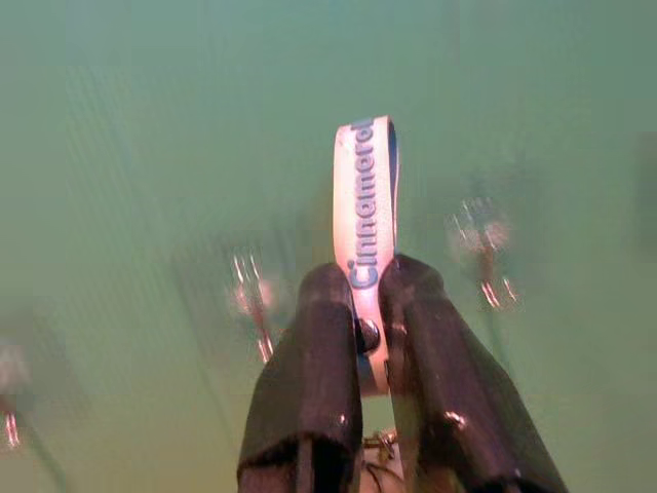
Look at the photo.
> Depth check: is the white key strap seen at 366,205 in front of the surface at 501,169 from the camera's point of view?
Yep
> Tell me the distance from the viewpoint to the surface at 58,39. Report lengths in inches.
~4.4 inches
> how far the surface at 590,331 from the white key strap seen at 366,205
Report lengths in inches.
~5.1 inches
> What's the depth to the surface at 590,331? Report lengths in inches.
~6.7 inches
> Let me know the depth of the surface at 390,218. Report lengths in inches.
~3.8 inches
